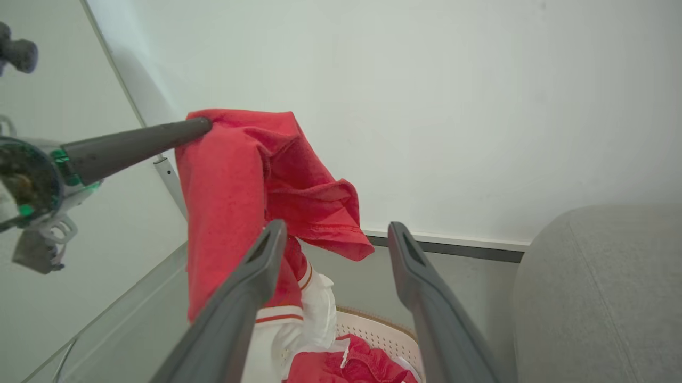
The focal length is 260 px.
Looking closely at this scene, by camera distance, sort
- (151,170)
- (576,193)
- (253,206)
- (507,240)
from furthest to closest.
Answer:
(151,170) → (507,240) → (576,193) → (253,206)

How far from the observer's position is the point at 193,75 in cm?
77.1

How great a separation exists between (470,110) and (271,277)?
0.609m

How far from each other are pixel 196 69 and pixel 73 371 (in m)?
0.894

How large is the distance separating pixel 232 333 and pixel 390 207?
2.416ft

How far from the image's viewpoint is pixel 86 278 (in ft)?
2.255

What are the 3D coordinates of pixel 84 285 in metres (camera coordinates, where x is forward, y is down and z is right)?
(0.687, 0.203, -0.701)

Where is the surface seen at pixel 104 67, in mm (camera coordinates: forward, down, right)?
(696, -408, -661)

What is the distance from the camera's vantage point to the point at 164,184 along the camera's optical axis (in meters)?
0.881

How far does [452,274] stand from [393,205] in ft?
0.836

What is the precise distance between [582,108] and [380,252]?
23.70 inches

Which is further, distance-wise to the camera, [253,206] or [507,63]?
[507,63]

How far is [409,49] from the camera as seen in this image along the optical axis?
1.755 ft

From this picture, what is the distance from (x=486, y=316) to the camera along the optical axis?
606mm

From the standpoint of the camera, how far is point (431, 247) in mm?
790

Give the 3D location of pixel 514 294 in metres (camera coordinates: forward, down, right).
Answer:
(0.474, 0.154, 0.325)

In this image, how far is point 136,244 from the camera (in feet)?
2.649

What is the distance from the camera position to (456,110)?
0.567 m

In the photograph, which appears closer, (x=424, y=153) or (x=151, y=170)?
(x=424, y=153)

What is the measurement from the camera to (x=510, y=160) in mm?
581

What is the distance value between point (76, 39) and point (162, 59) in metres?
0.205

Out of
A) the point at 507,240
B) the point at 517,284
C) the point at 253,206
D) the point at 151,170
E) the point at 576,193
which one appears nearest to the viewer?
the point at 253,206

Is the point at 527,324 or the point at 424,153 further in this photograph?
the point at 424,153
